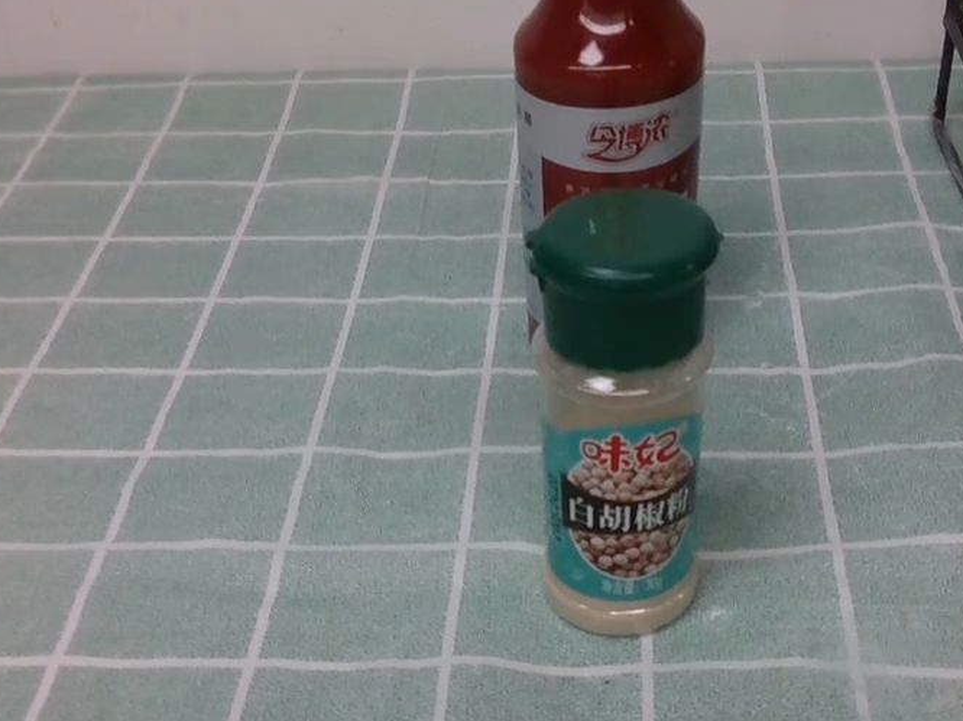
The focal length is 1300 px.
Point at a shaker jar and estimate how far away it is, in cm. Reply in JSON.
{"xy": [619, 415], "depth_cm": 27.0}
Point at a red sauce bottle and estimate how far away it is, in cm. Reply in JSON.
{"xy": [609, 111], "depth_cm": 33.3}
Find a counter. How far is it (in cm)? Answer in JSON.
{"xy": [18, 588], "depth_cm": 33.9}
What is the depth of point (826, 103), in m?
0.52
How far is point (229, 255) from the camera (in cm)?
45.7
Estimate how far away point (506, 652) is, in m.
0.31
